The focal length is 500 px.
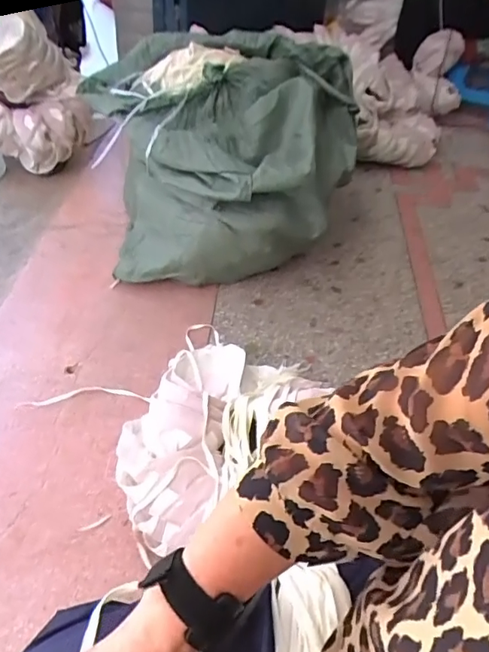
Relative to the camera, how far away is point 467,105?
2.36 meters

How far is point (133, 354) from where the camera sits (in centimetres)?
113.0

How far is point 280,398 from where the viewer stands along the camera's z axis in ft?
2.92

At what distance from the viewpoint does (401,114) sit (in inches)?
75.31

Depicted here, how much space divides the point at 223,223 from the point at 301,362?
0.37m

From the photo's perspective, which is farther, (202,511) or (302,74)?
(302,74)

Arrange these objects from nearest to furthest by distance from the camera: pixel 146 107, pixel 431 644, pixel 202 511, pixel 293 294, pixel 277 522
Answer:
pixel 431 644 → pixel 277 522 → pixel 202 511 → pixel 146 107 → pixel 293 294

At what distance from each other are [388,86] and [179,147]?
1.15 m

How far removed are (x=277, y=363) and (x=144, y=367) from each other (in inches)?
11.89

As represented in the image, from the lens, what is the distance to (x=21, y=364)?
1.08 m

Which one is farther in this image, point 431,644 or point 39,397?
point 39,397

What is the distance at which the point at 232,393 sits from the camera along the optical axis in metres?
0.97

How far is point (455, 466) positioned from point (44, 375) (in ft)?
3.17

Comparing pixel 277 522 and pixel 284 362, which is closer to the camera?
pixel 277 522

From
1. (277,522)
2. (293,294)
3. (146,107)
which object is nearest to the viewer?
(277,522)

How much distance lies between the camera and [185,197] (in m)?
1.13

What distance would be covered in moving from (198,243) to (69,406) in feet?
1.54

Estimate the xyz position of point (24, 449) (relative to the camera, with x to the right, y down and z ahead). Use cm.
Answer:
(-41.9, 23.4, 94.5)

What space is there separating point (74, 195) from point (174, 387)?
82.1 centimetres

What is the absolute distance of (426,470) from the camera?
0.27m

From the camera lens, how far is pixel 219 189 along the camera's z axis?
107.9 cm

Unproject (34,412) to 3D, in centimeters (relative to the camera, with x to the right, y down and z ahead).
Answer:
(-42.4, 17.4, 100.3)

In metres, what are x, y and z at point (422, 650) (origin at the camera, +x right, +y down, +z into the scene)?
(0.079, 0.143, 0.220)
